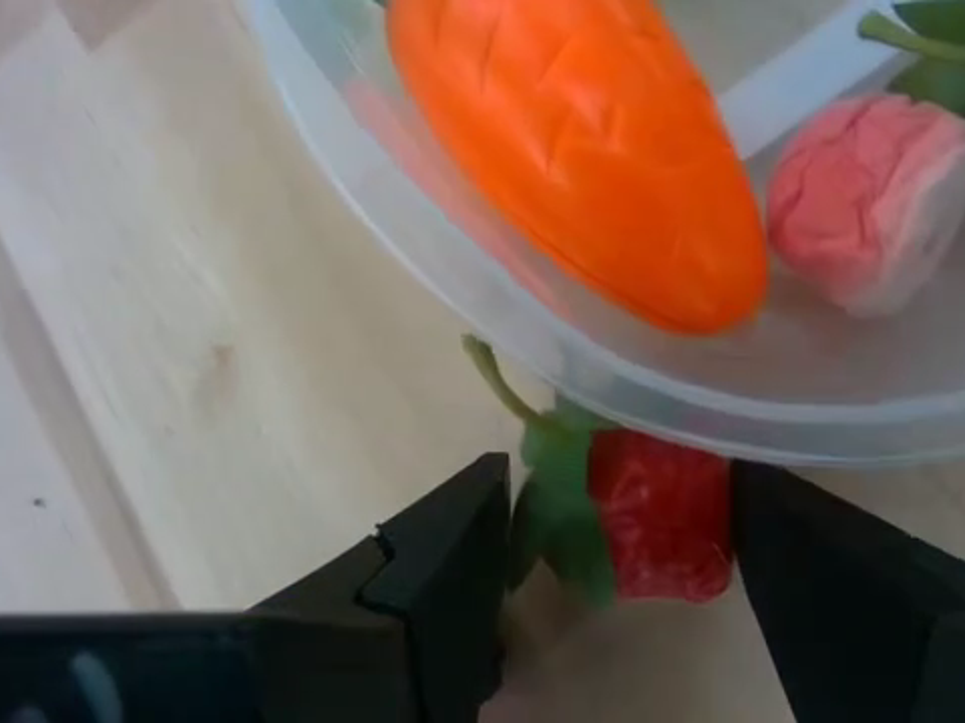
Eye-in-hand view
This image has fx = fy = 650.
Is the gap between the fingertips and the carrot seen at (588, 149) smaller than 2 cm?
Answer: No.
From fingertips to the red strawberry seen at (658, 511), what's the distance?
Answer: 1.2 cm.
